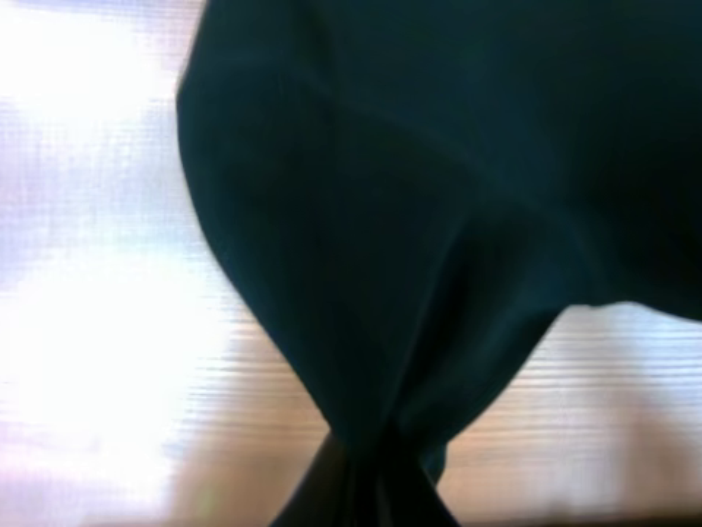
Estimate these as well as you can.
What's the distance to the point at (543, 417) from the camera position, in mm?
Approximately 373 mm.
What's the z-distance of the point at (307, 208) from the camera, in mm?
Approximately 280 mm.
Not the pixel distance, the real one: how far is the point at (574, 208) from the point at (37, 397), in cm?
Approximately 38.3 cm.
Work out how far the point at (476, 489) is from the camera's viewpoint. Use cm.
Approximately 40.4 cm.
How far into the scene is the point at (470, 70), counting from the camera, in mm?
Approximately 264 mm.
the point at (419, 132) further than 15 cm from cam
Yes.
